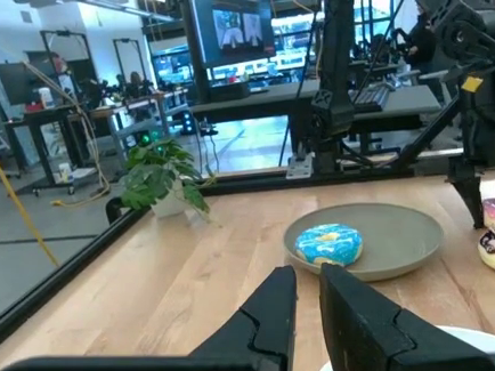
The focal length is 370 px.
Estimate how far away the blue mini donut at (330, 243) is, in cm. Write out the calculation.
Actual span ≈ 8.0 cm
Edges: (295, 244), (362, 244)
Span in the image = 362 − 295 = 67 px
Depth = focal length × actual span ÷ span in the image = 370 × 8.0 ÷ 67 = 44.2 cm
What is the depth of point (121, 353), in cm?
35.5
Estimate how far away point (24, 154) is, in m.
3.803
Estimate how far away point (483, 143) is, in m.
0.443
